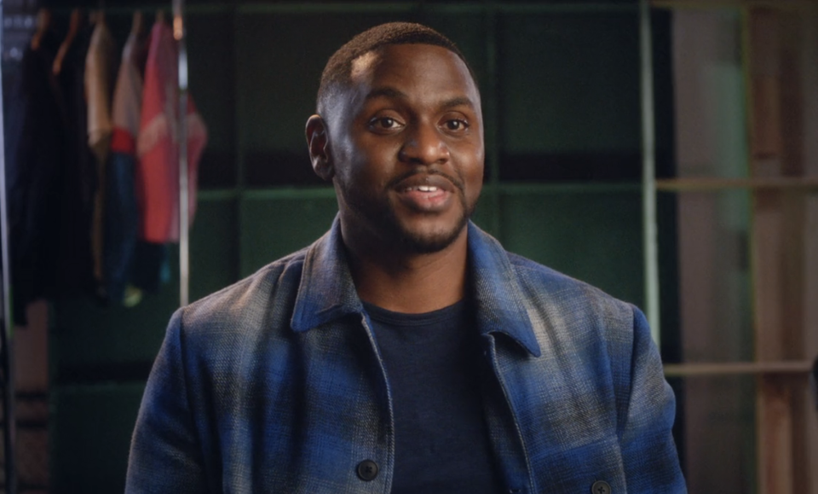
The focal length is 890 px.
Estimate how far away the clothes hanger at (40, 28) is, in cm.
298.2
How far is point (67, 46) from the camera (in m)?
2.99
